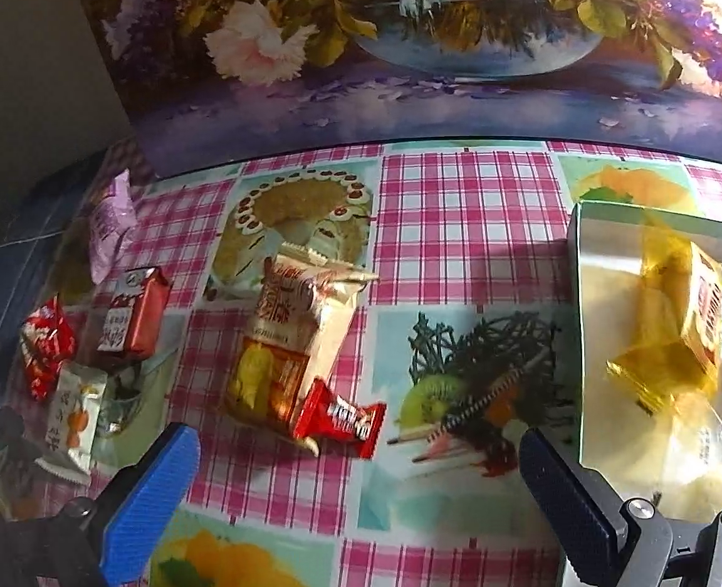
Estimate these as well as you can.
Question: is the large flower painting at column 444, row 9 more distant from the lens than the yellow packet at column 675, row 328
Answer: yes

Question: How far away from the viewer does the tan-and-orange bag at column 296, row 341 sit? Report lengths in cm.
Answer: 17.9 centimetres

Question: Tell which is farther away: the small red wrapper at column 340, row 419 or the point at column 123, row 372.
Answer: the point at column 123, row 372

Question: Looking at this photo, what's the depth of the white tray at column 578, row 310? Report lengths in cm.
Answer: 15.8 centimetres

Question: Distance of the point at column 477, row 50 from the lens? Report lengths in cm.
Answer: 21.4 centimetres

